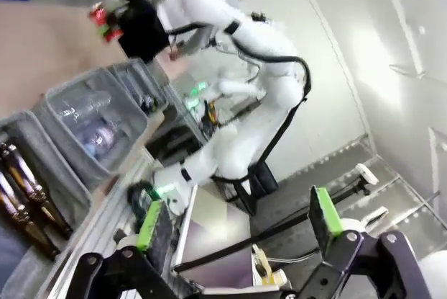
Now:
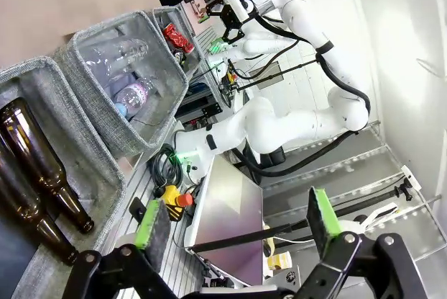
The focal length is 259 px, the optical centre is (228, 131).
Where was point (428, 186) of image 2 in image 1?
[425, 185]
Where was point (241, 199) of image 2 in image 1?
[226, 225]
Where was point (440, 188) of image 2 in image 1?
[436, 185]
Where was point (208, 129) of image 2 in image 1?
[181, 163]
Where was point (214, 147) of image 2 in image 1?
[188, 178]
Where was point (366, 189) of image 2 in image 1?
[364, 202]
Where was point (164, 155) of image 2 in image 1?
[144, 190]
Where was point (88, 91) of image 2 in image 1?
[60, 134]
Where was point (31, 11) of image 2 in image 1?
[13, 75]
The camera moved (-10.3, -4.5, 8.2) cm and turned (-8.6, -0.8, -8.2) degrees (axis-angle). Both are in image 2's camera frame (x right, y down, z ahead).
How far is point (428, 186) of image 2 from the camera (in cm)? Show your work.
Same point in image 1: (425, 185)
Lens distortion: too large to triangulate
Depth ~ 248.2 cm
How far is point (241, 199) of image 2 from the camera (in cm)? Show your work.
Same point in image 1: (226, 225)
Lens distortion: small
Without the rotation = (226, 225) rotated by (8.6, 0.8, 8.2) degrees = (219, 182)
Parallax in x = 219 - 241 = -22 px
Pixels from centre = 219 - 228 = -9 px
Depth = (focal length * move right - pixels from centre * move ahead) / parallax = (259 * (-10.3) - (-9) * 8.2) / (-22) = (-2667.7 - (-73.8)) / (-22) = -2593.9 / (-22) = 117.9 cm
